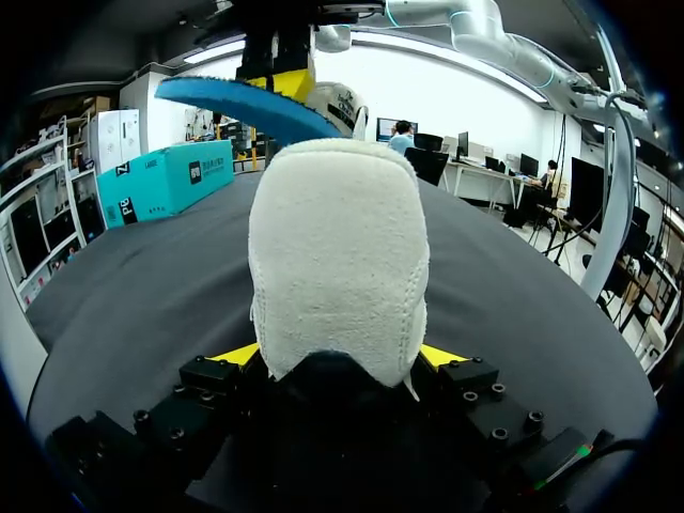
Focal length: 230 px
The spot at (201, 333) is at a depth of 13.9 centimetres.
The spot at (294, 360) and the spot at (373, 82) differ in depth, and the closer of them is the spot at (294, 360).
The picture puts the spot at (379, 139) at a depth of 282.5 centimetres.
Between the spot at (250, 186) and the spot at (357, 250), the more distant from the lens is the spot at (250, 186).
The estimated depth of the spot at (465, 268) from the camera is 22.2 centimetres.
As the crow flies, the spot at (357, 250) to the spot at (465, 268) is 21.2 centimetres.
